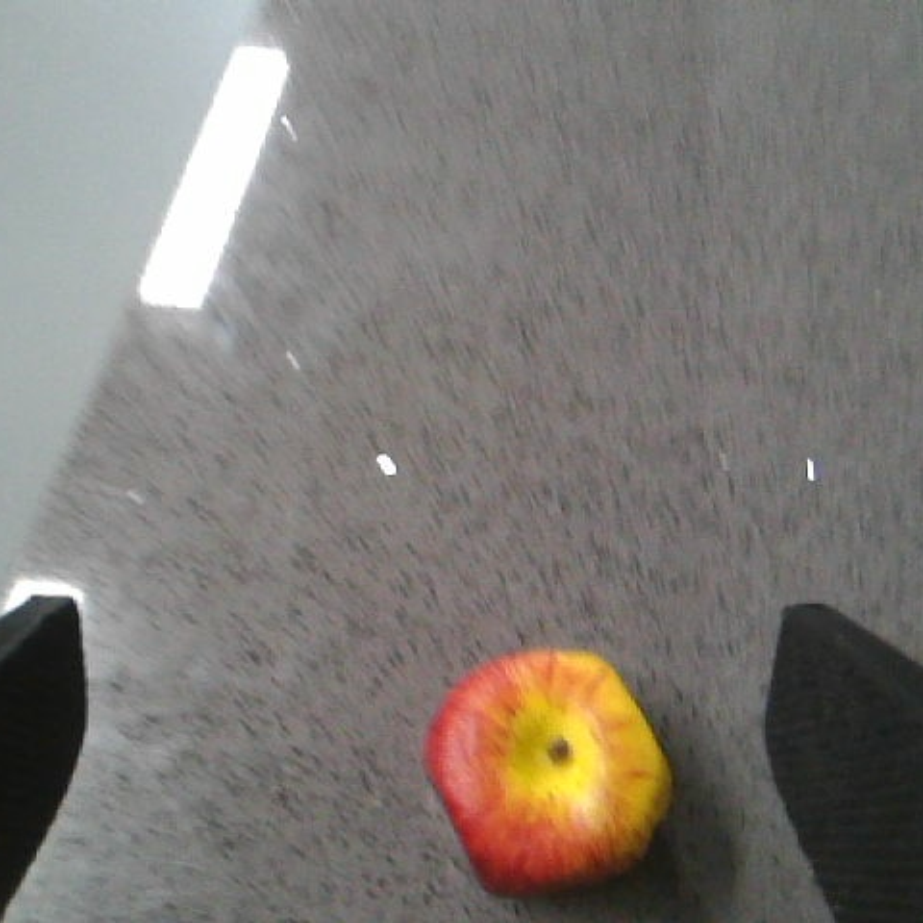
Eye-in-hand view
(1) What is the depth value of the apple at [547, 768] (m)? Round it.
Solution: About 0.26 m from the camera.
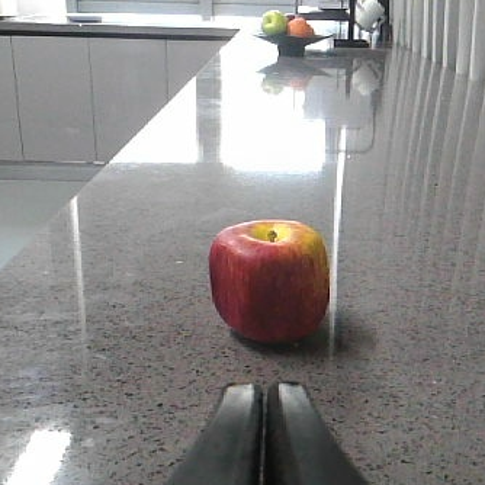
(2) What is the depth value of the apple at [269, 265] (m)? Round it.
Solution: About 0.39 m from the camera.
